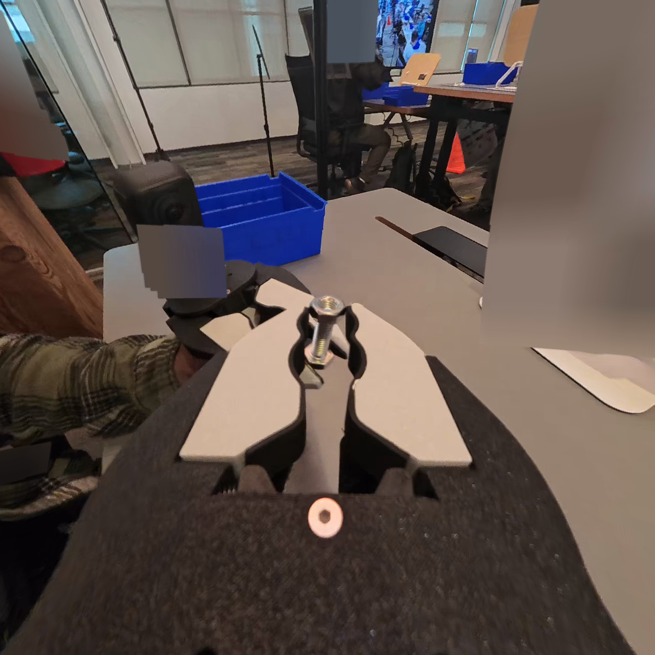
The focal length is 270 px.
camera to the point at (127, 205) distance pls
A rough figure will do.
16cm
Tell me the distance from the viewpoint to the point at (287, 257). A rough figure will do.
52cm
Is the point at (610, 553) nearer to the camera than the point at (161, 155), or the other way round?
the point at (610, 553)
